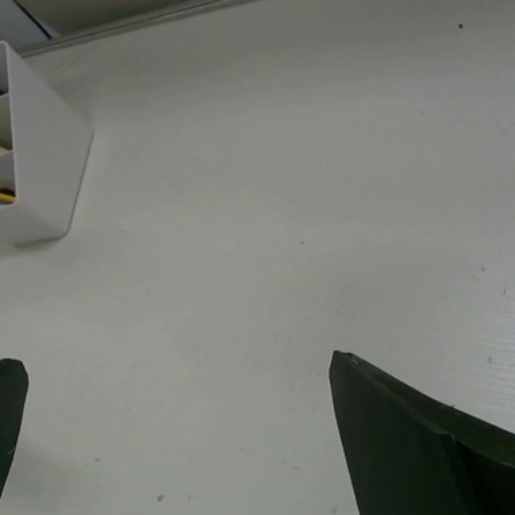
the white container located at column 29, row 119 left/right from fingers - left by 6 in
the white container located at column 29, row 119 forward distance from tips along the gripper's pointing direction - 15 in
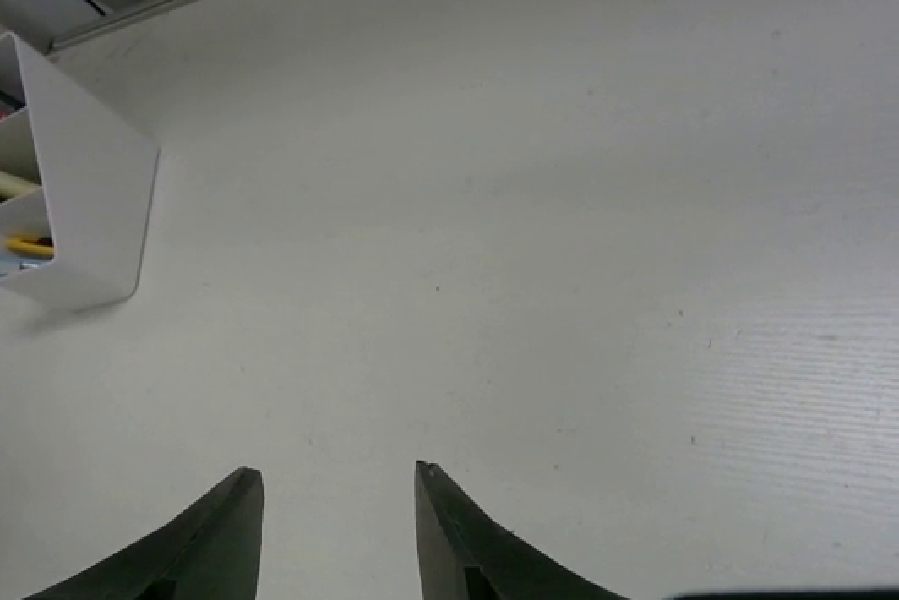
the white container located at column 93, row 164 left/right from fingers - left by 8 in
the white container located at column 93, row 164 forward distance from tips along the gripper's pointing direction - 14 in
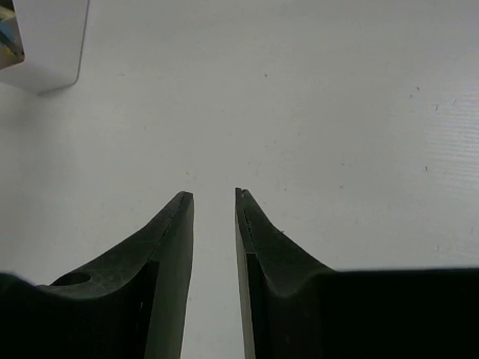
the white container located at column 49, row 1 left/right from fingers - left by 8 in
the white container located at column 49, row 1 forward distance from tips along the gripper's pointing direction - 14 in
